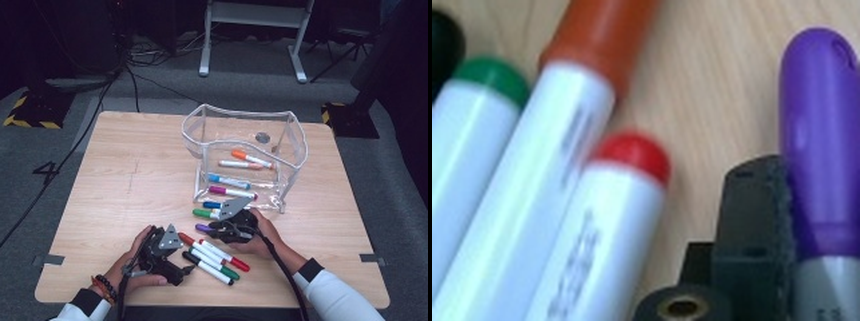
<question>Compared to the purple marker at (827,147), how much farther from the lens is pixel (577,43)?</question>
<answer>27 mm.</answer>
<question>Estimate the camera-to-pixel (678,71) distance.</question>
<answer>131 mm.</answer>
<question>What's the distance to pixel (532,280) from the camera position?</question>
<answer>103 mm.</answer>
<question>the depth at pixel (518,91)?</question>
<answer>122 mm.</answer>
